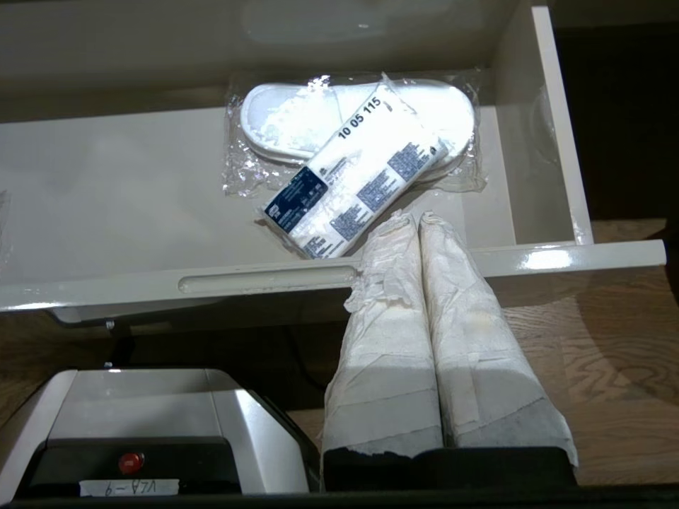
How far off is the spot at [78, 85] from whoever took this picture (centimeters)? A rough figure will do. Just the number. 59
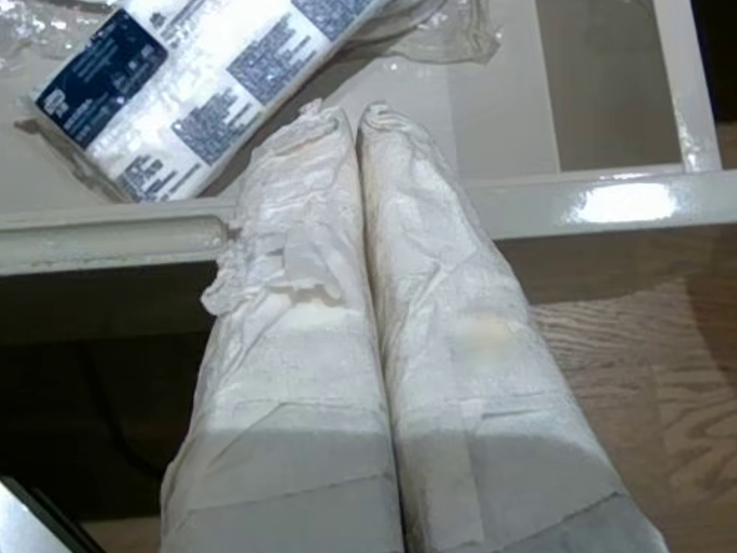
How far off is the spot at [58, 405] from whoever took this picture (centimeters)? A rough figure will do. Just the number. 87
